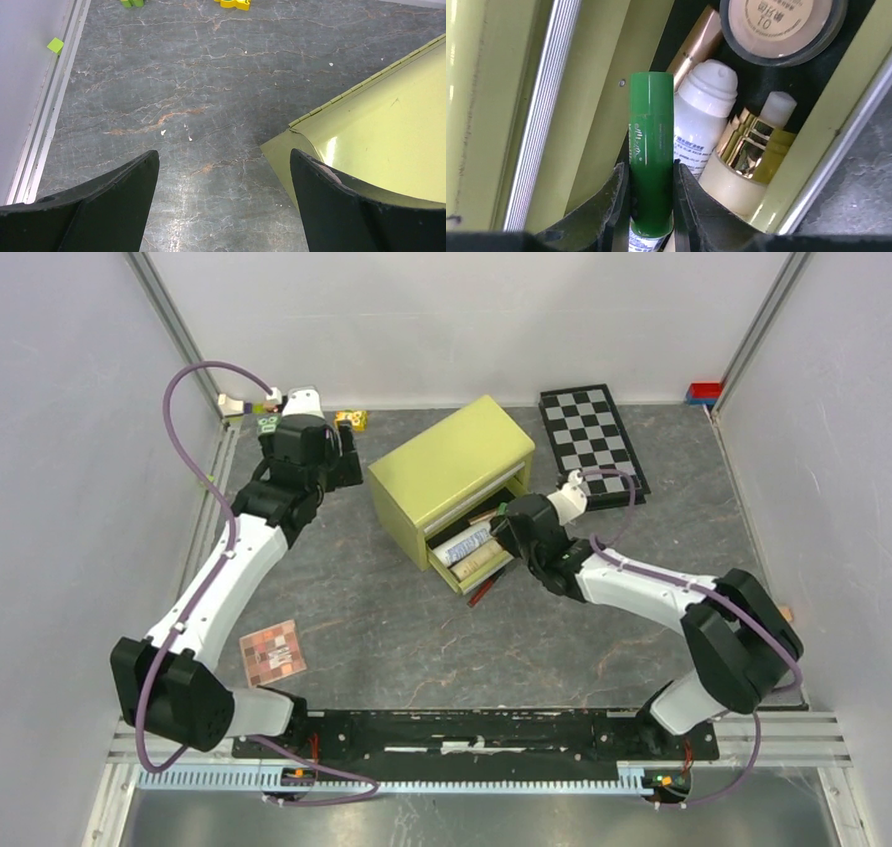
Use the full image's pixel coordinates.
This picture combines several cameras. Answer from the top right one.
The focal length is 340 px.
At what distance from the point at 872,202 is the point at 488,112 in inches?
7.93

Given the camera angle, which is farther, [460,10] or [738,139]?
[738,139]

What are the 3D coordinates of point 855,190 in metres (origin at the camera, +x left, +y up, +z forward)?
(-0.107, -0.037, 0.199)

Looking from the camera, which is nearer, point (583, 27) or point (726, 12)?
point (583, 27)

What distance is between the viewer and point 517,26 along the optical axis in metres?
0.130

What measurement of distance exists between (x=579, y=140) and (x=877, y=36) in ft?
0.541

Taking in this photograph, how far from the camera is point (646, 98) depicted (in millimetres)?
132

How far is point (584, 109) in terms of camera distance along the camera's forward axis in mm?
205

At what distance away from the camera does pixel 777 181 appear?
0.518ft

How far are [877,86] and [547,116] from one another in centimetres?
14.5

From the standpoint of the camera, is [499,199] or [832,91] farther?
[499,199]

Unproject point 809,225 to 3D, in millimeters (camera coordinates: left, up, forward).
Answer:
(-88, -62, 216)

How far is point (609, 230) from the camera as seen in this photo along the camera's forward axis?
3.22 inches

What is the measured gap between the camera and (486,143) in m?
0.144

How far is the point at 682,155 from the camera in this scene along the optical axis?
8.09 inches

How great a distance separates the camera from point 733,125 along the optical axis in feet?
0.626

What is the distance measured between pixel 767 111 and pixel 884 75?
60mm
